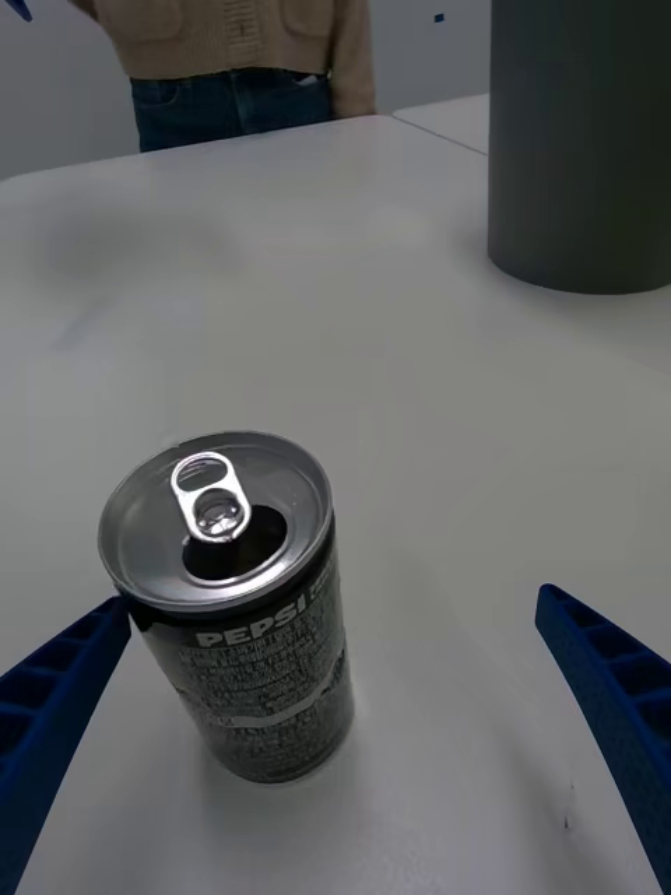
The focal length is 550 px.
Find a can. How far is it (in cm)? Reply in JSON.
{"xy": [234, 569], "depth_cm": 11.3}
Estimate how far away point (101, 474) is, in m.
0.281
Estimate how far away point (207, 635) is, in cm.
11.1
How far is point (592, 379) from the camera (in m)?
0.322
